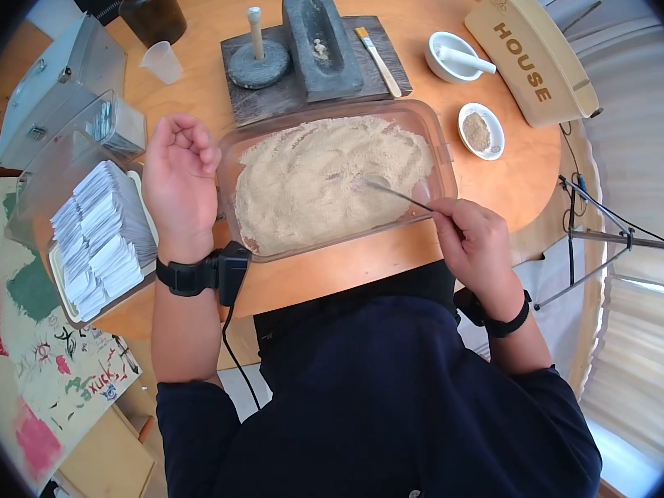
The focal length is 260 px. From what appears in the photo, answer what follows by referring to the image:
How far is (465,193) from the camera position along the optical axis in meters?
0.342

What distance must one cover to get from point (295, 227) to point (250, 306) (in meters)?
0.118

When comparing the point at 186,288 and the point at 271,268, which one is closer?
the point at 186,288

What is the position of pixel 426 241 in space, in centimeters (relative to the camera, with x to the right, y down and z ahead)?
(13.6, -1.0, 35.0)

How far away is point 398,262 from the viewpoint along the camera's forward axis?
0.341 meters

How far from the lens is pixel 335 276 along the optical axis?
328mm

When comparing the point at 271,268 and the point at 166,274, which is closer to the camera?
the point at 166,274

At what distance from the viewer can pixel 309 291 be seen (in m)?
0.328

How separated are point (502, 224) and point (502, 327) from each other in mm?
131

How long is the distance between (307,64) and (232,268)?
222 millimetres

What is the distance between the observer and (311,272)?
320 millimetres

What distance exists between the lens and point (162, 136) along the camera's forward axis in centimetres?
16.1

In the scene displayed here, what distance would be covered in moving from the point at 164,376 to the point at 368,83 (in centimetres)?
45.0

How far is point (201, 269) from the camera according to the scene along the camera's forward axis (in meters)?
0.233

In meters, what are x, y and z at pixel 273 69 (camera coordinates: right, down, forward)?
(-0.067, -0.200, 0.230)

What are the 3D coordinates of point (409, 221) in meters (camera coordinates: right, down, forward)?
(0.105, -0.037, 0.336)

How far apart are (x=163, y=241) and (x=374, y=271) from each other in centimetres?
25.5

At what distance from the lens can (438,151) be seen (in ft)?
1.034

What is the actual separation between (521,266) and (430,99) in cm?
129.1

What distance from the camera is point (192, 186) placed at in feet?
0.690
